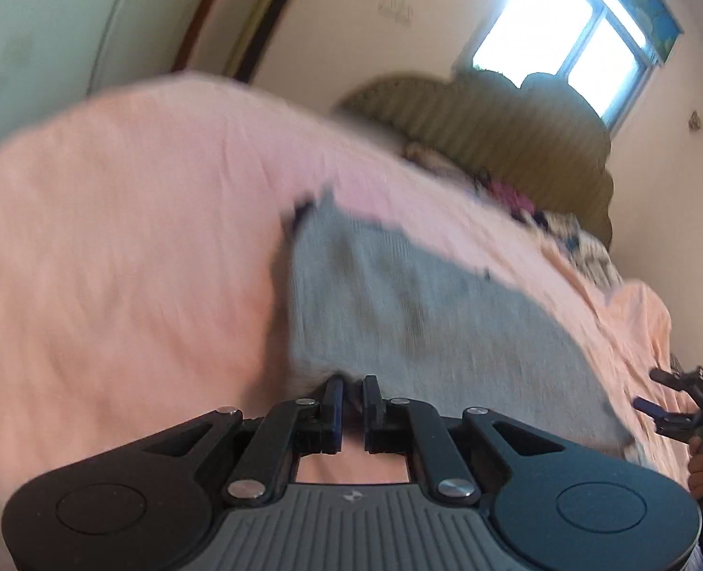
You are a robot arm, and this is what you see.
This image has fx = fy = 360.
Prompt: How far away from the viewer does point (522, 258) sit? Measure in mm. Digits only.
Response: 634

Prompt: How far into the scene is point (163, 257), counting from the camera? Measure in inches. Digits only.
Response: 8.4

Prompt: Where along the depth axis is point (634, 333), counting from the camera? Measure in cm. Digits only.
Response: 73.1

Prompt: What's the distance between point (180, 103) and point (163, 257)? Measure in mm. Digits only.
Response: 309

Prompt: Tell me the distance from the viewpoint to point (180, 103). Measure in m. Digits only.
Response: 0.396

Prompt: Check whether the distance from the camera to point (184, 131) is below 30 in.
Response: Yes.

